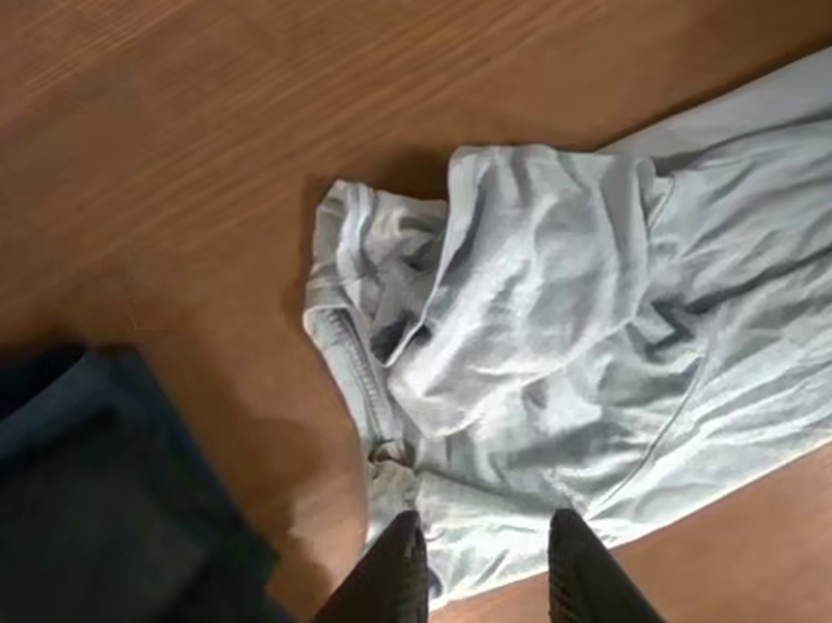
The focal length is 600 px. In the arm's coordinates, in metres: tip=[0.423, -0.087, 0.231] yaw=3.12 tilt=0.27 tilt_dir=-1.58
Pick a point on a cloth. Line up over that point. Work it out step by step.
Cloth: pixel (611, 329)
Spot straight below the gripper: (492, 315)
Offset right in the image ≈ 0.063 m
Offset up in the image ≈ -0.010 m
Image right, in the arm's axes = (cos(yaw), sin(yaw)) = (cos(3.12), sin(3.12)) = (-1.000, 0.022)
Image up, in the arm's axes = (-sin(yaw), cos(yaw)) = (-0.022, -1.000)
Move = offset right * image right + offset up * image up = 0.063 * (-1.000, 0.022) + (-0.010) * (-0.022, -1.000) = (-0.063, 0.011) m
Goal = tip + move = (0.423, -0.087) + (-0.063, 0.011) = (0.360, -0.076) m
Distance to move = sqrt((-0.063)^2 + 0.011^2) = 0.064 m
Lined up already (within 0.02 m)? 0.064 >= 0.02, so no
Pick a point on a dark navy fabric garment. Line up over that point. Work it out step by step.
Dark navy fabric garment: pixel (87, 555)
Spot straight below the gripper: (492, 315)
Offset right in the image ≈ -0.193 m
Offset up in the image ≈ -0.111 m
Image right, in the arm's axes = (cos(yaw), sin(yaw)) = (cos(3.12), sin(3.12)) = (-1.000, 0.022)
Image up, in the arm's axes = (-sin(yaw), cos(yaw)) = (-0.022, -1.000)
Move = offset right * image right + offset up * image up = -0.193 * (-1.000, 0.022) + (-0.111) * (-0.022, -1.000) = (0.195, 0.107) m
Goal = tip + move = (0.423, -0.087) + (0.195, 0.107) = (0.618, 0.020) m
Distance to move = sqrt(0.195^2 + 0.107^2) = 0.222 m
Lined up already (within 0.02 m)? 0.222 >= 0.02, so no
